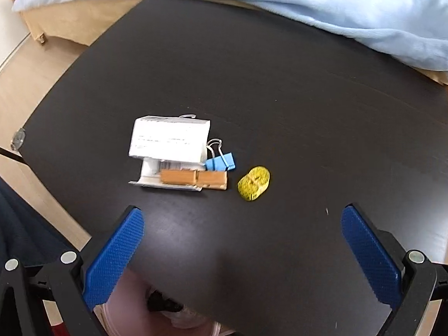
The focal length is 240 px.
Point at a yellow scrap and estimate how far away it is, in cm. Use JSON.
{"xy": [253, 183], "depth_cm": 20.1}
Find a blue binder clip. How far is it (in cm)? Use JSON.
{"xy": [221, 162], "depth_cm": 21.6}
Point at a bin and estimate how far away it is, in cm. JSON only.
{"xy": [148, 331], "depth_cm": 33.7}
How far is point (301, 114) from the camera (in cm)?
24.9
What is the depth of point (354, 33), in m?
0.296
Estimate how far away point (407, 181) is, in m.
0.205
